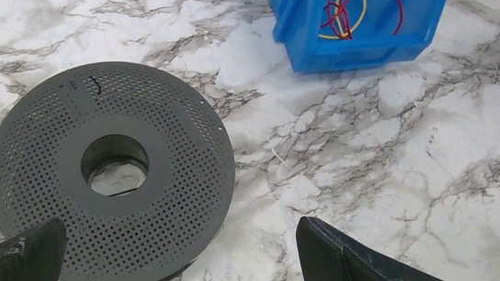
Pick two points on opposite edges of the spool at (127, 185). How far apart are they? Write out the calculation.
Physical size ≈ 19.7 cm
Edges: (21, 100), (204, 247)
Size in pixels = √((204 - 21)² + (247 - 100)²) = 235 px
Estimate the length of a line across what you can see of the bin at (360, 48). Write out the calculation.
Physical size ≈ 17.3 cm
Edges: (274, 12), (441, 12)
Size in pixels = 441 - 274 = 167 px
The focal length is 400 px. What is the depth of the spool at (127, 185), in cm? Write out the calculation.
Depth = focal length × physical size / size in pixels = 400 × 19.7 / 235 = 33.5 cm
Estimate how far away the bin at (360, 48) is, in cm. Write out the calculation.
Depth = focal length × physical size / size in pixels = 400 × 17.3 / 167 = 41.4 cm
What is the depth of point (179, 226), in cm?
31.4
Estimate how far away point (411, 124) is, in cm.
46.0
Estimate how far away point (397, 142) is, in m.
0.449
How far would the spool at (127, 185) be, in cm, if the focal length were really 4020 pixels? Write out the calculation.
Depth = focal length × physical size / size in pixels = 4020 × 19.7 / 235 = 337.0 cm
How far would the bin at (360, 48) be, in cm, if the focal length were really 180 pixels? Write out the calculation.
Depth = focal length × physical size / size in pixels = 180 × 17.3 / 167 = 18.6 cm
